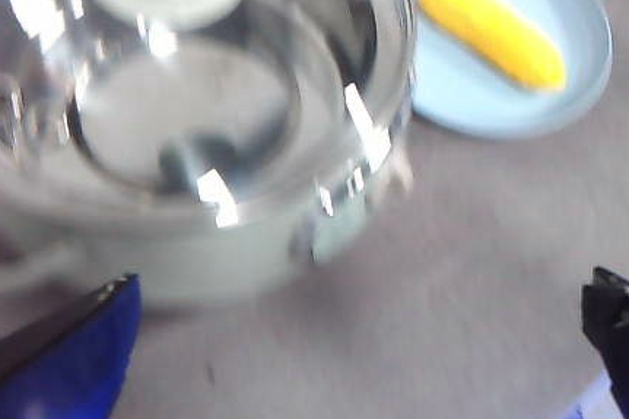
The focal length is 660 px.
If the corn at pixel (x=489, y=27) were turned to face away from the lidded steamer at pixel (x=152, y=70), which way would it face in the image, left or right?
right

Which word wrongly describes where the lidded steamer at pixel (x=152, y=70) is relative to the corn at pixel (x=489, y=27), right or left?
right

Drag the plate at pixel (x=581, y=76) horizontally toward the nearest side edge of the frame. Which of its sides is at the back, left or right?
left

